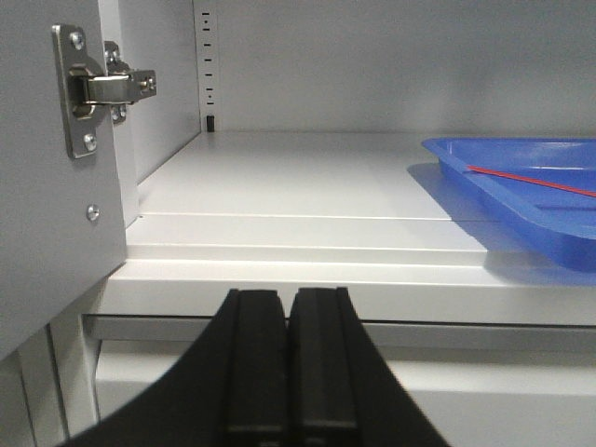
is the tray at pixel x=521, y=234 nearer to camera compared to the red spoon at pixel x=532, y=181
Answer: yes
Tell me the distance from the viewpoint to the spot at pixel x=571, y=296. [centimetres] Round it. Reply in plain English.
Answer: Roughly 25 cm from the viewpoint.
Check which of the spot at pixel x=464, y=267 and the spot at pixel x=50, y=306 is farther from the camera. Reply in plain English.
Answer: That's the spot at pixel x=464, y=267.
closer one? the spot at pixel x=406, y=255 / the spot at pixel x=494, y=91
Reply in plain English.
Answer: The spot at pixel x=406, y=255 is nearer.
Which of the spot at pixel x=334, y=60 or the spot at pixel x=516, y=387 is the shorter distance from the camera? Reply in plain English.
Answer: The spot at pixel x=516, y=387, it seems.
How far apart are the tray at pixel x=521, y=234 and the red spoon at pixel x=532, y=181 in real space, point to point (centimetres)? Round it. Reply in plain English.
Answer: My estimate is 16 cm.
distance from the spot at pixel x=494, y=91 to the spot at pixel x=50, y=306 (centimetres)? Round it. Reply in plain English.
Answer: I'd say 63 cm.
